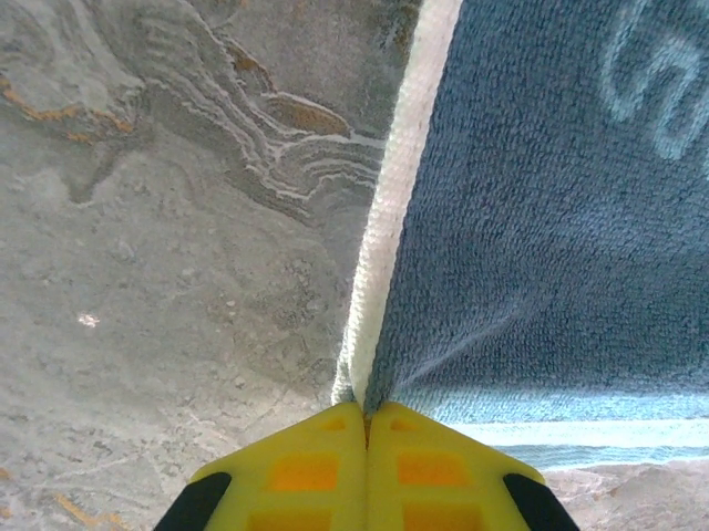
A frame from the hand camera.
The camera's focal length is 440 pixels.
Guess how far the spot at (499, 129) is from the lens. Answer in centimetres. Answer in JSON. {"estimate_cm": 9.0}
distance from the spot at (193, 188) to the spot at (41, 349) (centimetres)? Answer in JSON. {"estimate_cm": 4.3}
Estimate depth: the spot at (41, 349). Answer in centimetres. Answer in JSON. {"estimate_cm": 8.2}
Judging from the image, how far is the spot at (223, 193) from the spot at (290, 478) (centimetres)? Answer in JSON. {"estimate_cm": 5.1}
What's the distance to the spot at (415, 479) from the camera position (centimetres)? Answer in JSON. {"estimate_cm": 6.2}
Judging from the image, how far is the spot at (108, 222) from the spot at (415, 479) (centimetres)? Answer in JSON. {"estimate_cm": 6.7}
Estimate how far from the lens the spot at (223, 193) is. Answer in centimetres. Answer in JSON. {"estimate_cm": 8.1}
